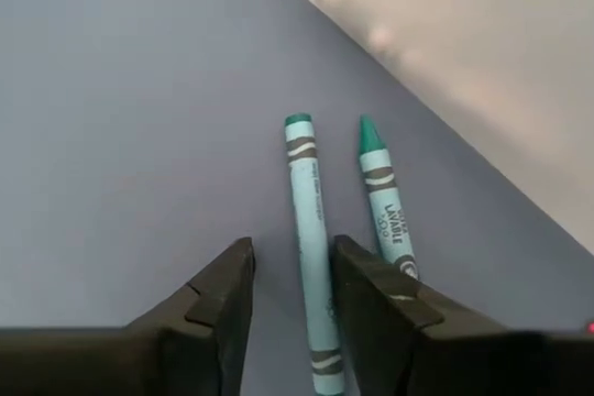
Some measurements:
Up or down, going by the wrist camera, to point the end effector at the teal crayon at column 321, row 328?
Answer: down
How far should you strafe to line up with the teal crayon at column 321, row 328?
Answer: 0.7 cm to the right
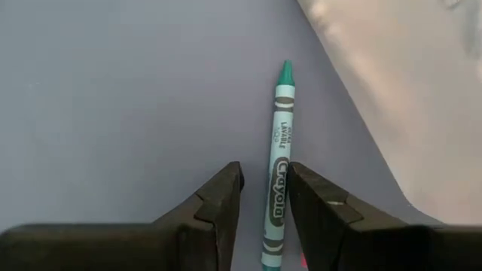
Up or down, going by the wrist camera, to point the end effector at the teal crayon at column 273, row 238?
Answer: down
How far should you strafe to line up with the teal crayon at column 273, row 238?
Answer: 0.3 cm to the right
